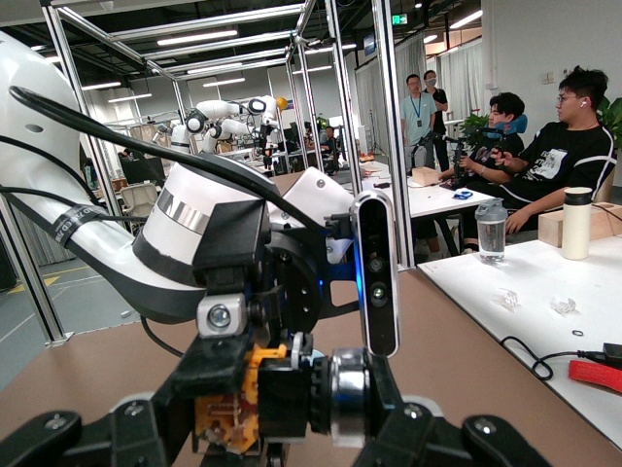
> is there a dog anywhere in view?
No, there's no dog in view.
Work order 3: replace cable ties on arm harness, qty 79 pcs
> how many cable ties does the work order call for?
79 pcs
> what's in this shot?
A white robot arm with a black gripper and a camera module sits inside a metal frame in a lab, with people and tables off to the right and more robot arms in the background.
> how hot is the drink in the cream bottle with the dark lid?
Can't tell from a photo.
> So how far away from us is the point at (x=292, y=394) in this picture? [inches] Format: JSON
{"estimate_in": 5.0}
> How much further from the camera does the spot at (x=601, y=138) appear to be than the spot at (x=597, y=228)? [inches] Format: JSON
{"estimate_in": 28.5}
